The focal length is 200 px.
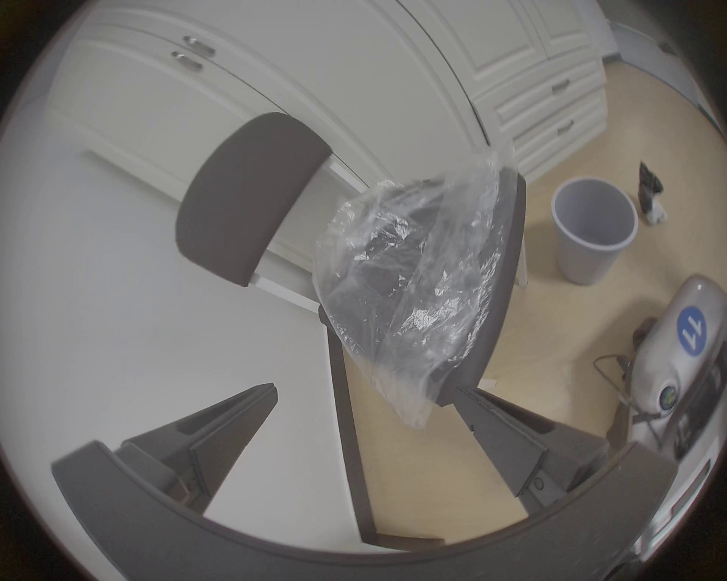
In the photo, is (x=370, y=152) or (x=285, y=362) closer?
(x=370, y=152)

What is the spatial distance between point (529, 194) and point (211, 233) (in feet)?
3.417

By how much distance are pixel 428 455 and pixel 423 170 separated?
92.4 cm

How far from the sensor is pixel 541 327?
1.472 ft

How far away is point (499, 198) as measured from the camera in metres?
0.201

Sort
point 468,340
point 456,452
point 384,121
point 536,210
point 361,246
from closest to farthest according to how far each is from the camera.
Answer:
point 468,340 < point 361,246 < point 384,121 < point 456,452 < point 536,210

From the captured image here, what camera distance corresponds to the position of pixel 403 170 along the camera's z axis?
1.738 feet

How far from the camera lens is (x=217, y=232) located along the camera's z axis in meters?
0.310

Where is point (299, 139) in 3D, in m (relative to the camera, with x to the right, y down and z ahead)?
(-0.144, -0.343, 0.362)

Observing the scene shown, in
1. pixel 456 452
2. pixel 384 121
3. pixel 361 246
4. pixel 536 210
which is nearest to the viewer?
pixel 361 246

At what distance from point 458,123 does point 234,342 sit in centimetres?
99.6

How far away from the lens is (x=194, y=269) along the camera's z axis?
1.972 feet

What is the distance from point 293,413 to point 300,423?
0.046 metres

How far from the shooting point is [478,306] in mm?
187

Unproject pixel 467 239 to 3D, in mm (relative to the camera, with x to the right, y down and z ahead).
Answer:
(120, -60, 207)

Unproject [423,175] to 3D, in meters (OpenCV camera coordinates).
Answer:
(0.190, -0.364, 0.548)

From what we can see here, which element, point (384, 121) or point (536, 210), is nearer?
point (384, 121)

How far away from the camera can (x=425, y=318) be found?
0.204 m

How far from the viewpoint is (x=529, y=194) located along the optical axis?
0.595m

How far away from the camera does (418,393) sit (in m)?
0.189

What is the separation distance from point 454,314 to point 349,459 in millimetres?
787

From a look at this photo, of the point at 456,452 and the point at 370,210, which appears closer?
the point at 370,210

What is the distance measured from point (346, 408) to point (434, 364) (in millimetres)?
751
